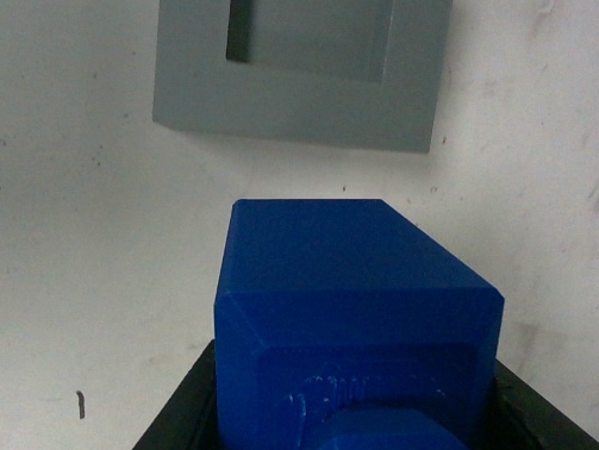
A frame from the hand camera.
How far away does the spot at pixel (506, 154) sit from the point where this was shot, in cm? Approximately 25.6 cm.
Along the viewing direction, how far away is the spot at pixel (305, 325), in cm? Approximately 6.9 cm.
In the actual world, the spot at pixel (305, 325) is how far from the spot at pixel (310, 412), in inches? Approximately 0.5 in.
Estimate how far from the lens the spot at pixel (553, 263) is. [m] Approximately 0.275 m.
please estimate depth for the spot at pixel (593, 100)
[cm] Approximately 26.3 cm.
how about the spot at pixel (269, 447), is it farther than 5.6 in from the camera No.
